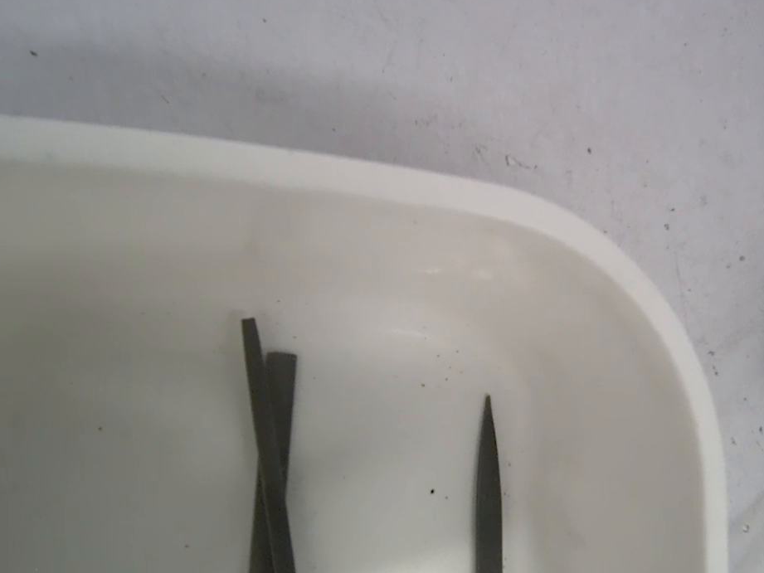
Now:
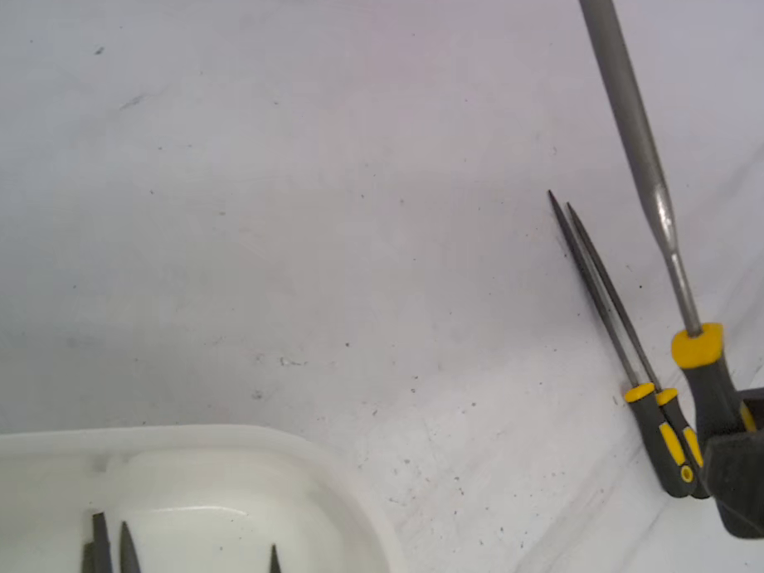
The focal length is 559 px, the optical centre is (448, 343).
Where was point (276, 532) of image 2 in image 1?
[492, 379]
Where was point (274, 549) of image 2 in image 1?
[487, 400]
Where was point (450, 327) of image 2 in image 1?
[724, 149]
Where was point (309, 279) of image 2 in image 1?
[549, 54]
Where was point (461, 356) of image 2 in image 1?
[734, 190]
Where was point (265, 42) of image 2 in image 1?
out of view
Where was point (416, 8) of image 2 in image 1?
out of view
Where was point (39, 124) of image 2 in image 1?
out of view
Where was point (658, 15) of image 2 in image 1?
out of view
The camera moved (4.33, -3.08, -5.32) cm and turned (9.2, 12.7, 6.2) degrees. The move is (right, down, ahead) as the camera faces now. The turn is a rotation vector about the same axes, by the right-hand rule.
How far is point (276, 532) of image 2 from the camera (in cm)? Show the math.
Same point in image 1: (492, 379)
Lens distortion: small, but non-square pixels can throw off triangulation
Depth ≈ 21.0 cm
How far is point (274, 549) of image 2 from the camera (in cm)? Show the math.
Same point in image 1: (487, 400)
Lens distortion: small, but non-square pixels can throw off triangulation
Depth ≈ 20.7 cm
